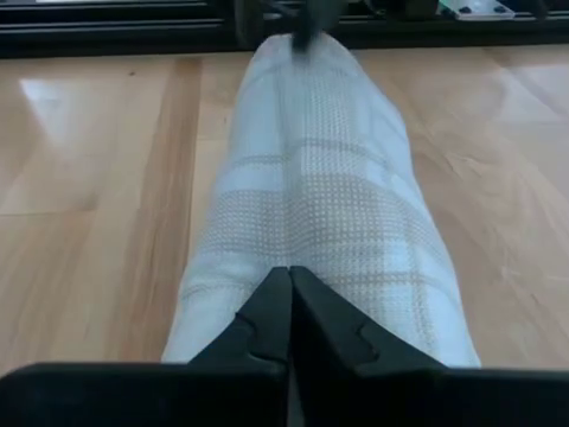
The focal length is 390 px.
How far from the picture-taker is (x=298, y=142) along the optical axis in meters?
0.14

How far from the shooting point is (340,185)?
12.7cm

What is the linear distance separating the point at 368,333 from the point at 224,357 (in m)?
0.03

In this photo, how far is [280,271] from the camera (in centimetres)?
10.2

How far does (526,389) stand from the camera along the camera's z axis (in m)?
0.04

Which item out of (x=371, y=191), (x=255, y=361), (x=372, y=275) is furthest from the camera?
(x=371, y=191)

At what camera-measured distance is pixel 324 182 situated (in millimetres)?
128

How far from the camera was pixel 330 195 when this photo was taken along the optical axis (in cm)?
12.4

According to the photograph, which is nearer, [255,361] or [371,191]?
[255,361]

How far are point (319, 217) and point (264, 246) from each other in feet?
0.06

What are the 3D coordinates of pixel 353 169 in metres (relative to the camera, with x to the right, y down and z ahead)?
(0.023, -0.015, 0.134)

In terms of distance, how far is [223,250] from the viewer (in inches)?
4.56

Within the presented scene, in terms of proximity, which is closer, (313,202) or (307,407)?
(307,407)

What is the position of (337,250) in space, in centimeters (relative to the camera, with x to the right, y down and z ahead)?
(1.4, 1.0, 10.9)

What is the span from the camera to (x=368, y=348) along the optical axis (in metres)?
0.06

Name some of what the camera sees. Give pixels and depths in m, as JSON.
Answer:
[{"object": "towel", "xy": [318, 201], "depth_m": 0.122}]

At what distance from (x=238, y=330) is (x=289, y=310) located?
1.4 centimetres
